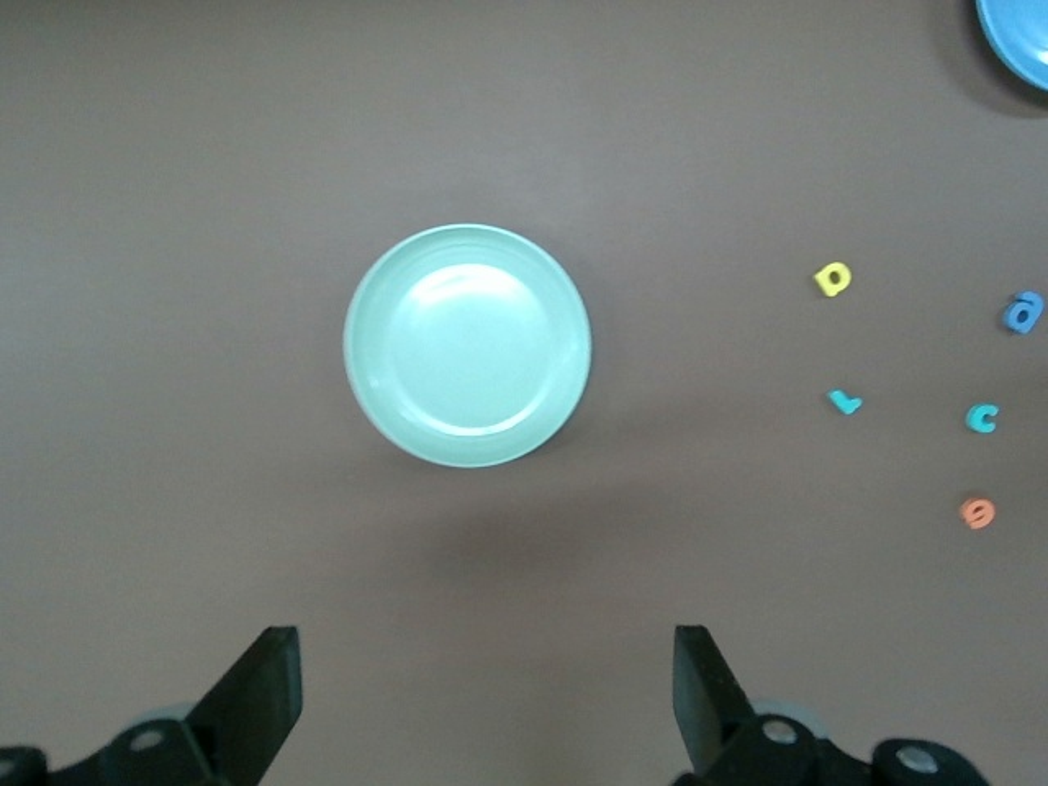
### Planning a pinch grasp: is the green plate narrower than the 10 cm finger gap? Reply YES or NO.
NO

